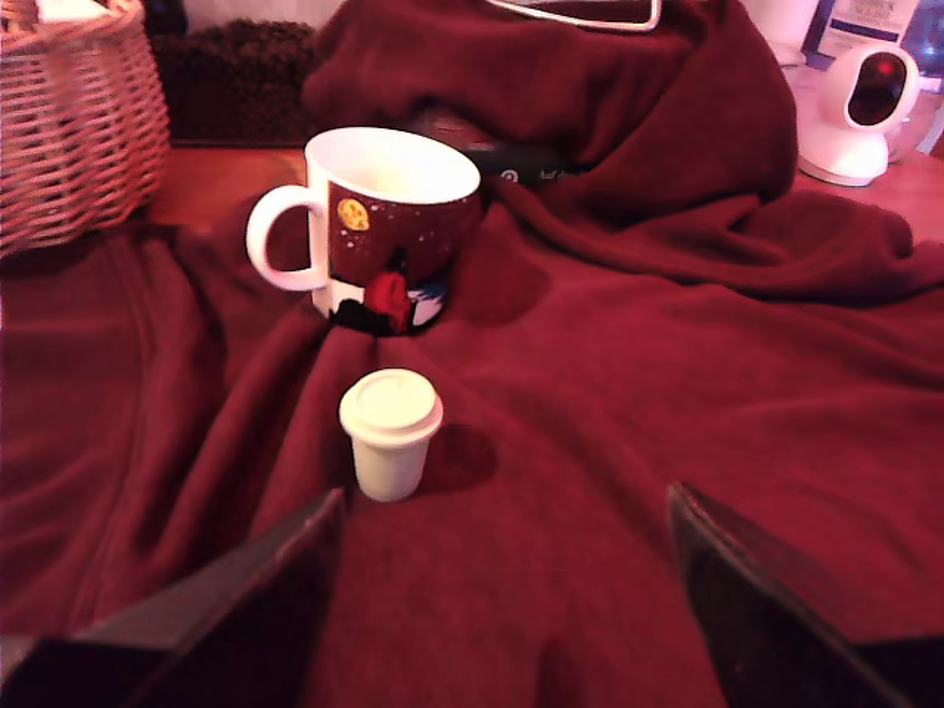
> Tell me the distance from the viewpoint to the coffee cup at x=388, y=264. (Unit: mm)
Somewhere near 309 mm.
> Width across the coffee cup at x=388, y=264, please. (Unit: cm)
8.5 cm, roughly.
